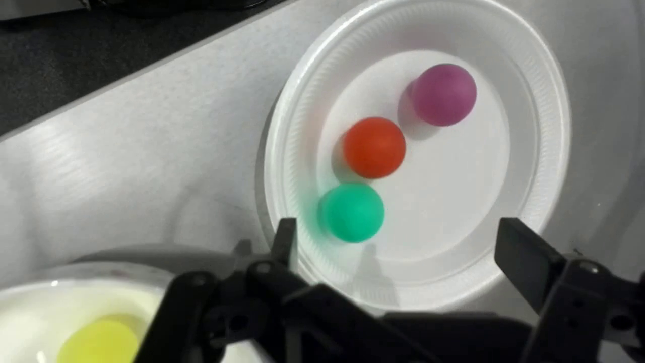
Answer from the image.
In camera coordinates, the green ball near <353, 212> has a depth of 22cm.
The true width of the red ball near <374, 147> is 4cm.
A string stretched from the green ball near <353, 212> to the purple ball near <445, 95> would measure 9cm.
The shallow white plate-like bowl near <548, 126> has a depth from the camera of 26cm.
